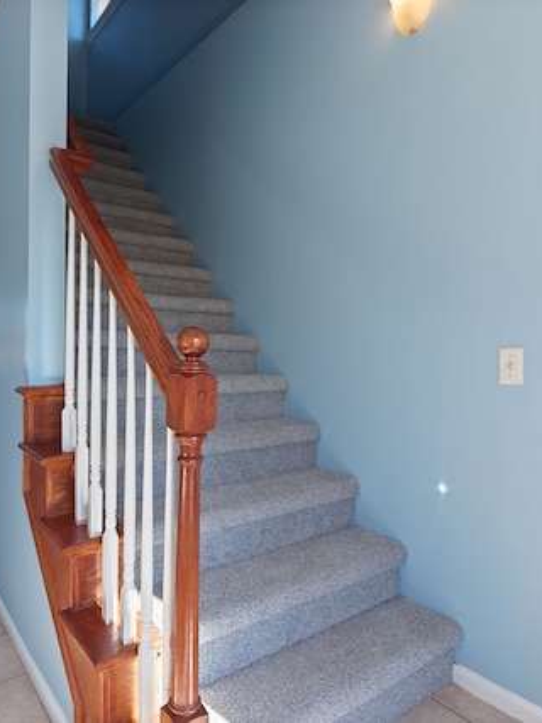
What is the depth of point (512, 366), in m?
1.655
